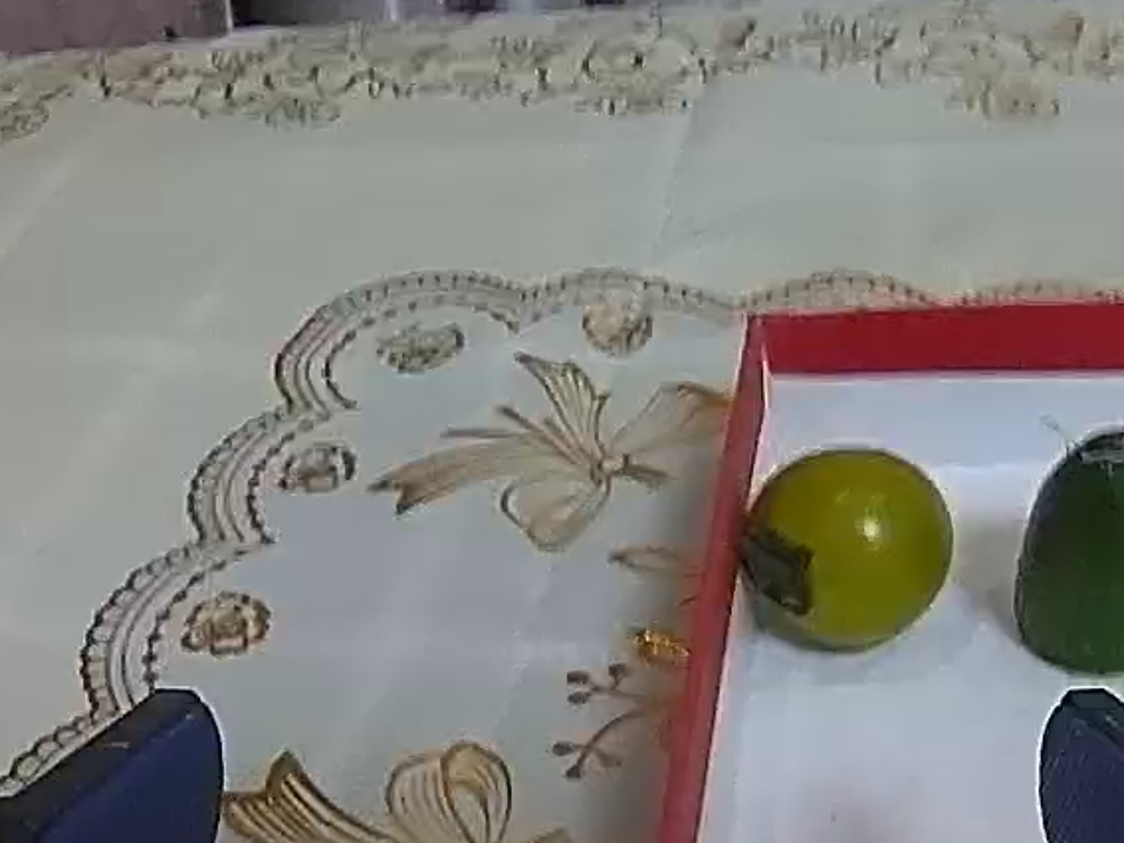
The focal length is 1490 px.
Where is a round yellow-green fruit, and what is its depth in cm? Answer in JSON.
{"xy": [849, 536], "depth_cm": 24.0}
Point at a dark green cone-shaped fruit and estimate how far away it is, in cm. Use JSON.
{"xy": [1103, 598], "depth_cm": 23.2}
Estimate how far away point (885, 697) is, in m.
0.242
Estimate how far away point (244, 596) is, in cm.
28.5
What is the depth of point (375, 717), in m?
0.251
